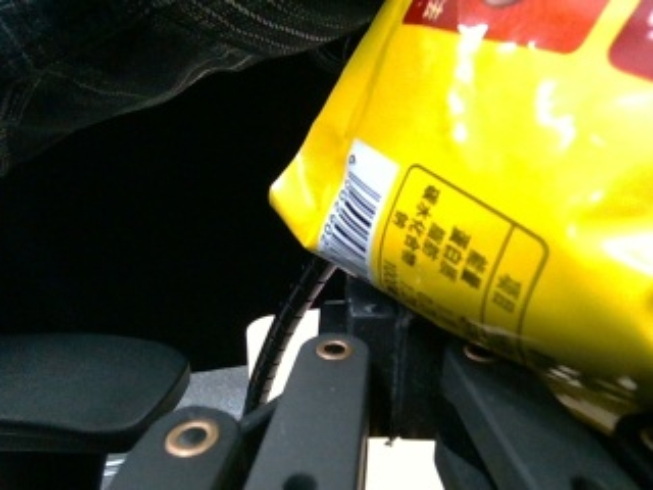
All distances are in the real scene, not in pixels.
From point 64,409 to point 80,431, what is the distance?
2.0 centimetres

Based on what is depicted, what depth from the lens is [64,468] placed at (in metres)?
0.30

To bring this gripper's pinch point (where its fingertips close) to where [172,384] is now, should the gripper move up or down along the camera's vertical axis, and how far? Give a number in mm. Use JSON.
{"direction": "down", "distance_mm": 82}

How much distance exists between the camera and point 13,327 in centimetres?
104.1

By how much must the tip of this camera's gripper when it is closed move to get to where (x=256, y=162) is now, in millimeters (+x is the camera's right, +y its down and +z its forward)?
(-158, -179, 821)

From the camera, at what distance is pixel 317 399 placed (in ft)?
0.21

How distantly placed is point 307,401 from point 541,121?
0.05 m

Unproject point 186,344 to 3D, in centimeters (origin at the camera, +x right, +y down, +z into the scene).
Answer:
(-34.0, 24.2, 109.0)

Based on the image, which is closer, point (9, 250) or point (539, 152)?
point (539, 152)

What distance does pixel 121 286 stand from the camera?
1.01 meters

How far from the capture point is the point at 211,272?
102.1 centimetres

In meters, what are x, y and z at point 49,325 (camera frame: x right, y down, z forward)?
(-0.641, 0.187, 1.041)

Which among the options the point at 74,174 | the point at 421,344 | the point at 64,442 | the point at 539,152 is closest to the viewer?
the point at 539,152

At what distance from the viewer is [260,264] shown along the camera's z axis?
103.1 centimetres

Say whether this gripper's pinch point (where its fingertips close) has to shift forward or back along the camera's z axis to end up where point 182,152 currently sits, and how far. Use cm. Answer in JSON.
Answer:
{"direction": "forward", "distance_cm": 80.8}

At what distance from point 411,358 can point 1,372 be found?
29.7cm

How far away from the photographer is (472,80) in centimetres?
6.5

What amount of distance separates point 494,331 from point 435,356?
0.02 meters

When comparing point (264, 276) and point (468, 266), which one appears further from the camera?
point (264, 276)

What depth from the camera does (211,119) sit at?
902 millimetres

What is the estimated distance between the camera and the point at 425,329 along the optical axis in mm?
83

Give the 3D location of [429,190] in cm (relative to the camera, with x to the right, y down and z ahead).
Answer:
(1.6, -0.8, 6.8)

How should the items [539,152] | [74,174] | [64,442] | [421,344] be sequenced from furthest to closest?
[74,174] → [64,442] → [421,344] → [539,152]

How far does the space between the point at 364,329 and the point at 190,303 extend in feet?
3.35

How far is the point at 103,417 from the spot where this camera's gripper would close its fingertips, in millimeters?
213
